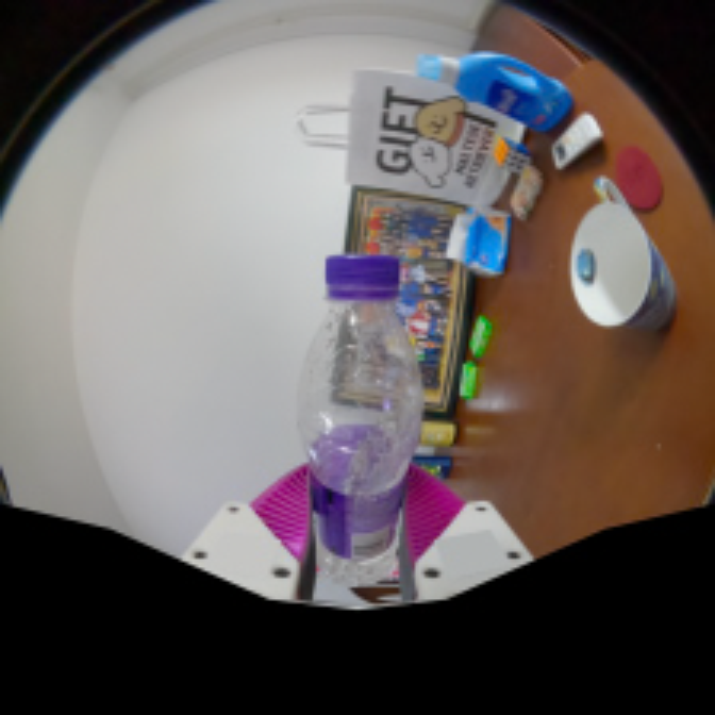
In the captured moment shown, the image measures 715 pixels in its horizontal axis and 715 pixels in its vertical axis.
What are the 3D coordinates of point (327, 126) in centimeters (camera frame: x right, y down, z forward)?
(-9.9, -71.1, 63.2)

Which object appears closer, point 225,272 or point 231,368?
point 225,272

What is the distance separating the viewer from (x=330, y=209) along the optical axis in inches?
27.54

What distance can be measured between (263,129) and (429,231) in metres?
0.656

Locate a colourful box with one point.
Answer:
[419,231]

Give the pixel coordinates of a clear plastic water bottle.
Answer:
(359,400)

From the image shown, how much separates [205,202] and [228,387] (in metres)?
0.618

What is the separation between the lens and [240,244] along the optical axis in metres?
0.729

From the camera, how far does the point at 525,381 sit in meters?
0.398

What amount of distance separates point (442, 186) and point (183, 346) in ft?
2.918

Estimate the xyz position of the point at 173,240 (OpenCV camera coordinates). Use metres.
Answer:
(-0.631, -0.391, 0.730)

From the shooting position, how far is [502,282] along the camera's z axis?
1.659 ft

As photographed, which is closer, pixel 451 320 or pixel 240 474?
pixel 451 320

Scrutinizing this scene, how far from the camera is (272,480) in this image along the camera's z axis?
876 millimetres

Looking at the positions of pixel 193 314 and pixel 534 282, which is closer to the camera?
pixel 534 282

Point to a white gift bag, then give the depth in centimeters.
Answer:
(426, 135), 39.7 centimeters

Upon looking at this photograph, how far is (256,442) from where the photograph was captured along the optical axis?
0.851 meters

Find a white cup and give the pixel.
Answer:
(627, 282)

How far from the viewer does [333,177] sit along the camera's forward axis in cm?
67.7

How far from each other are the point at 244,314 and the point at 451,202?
2.184ft

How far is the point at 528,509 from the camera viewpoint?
0.308 metres
